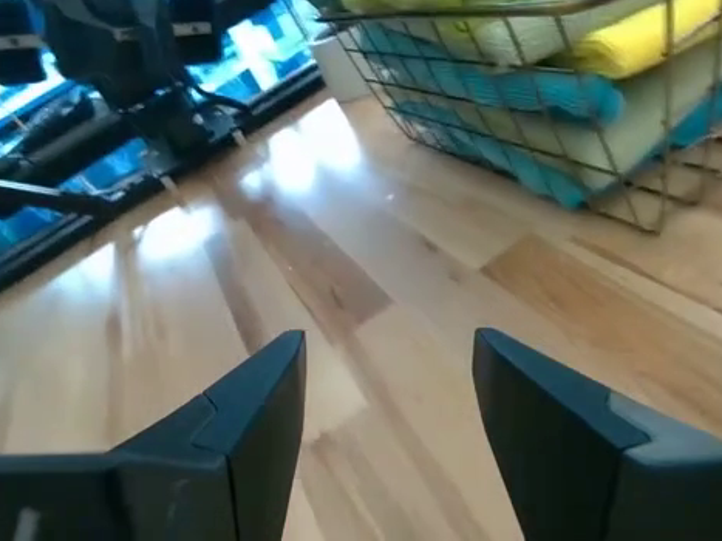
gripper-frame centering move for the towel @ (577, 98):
right by 9 centimetres, up by 5 centimetres
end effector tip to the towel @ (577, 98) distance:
18 centimetres
